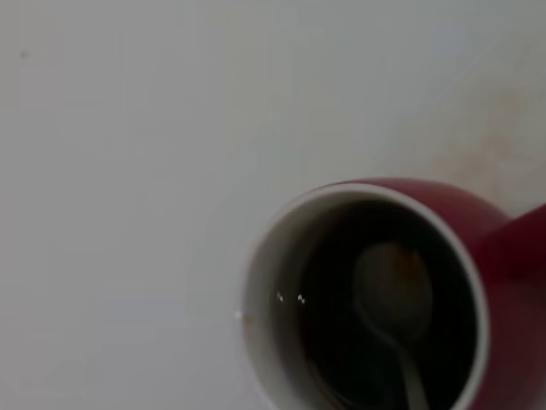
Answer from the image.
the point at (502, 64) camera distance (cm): 31
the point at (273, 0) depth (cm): 36
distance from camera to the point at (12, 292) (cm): 43
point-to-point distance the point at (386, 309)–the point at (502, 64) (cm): 11
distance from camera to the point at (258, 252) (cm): 26
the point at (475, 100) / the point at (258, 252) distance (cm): 12
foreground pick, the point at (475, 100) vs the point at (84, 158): point at (475, 100)
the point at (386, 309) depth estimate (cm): 30
